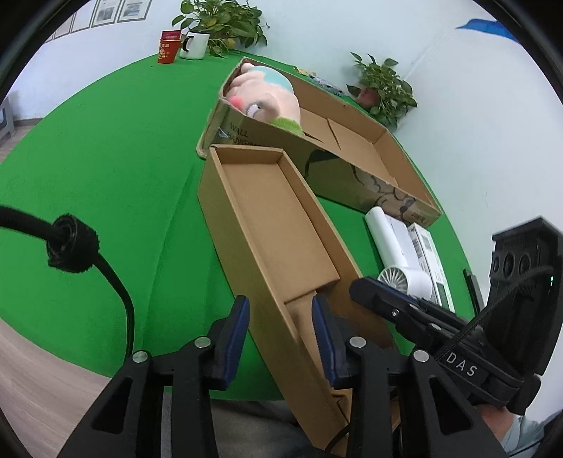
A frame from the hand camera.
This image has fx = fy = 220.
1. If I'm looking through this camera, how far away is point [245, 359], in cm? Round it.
16
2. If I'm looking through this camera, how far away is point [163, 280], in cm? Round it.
16
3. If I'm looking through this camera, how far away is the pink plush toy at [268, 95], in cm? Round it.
23
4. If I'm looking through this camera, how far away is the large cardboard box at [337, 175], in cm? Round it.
28
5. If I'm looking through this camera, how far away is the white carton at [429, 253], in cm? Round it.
31
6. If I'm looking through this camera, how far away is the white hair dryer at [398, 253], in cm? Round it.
27
